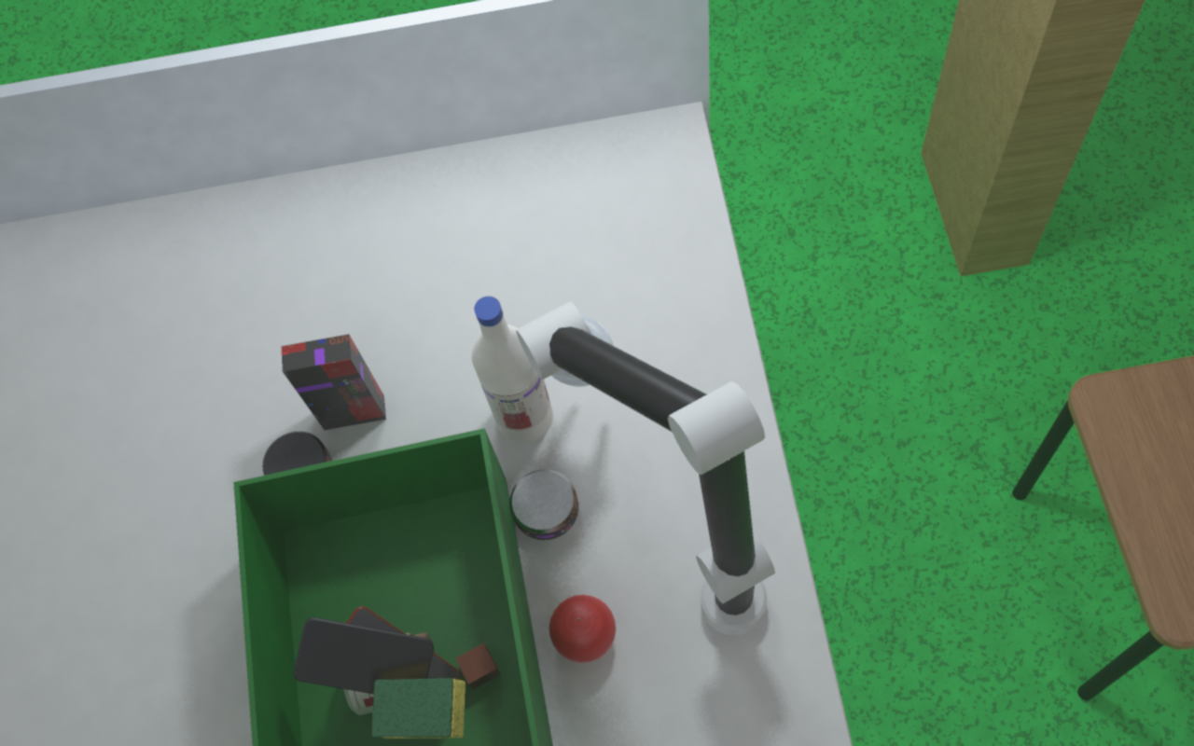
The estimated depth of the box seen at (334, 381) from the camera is 1.56 metres.
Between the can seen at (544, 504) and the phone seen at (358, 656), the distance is 0.30 metres.
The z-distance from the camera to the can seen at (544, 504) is 1.57 metres.
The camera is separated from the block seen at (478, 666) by 1.49 metres.
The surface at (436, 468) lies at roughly 1.54 metres from the camera.
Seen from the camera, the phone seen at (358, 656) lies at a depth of 1.40 metres.
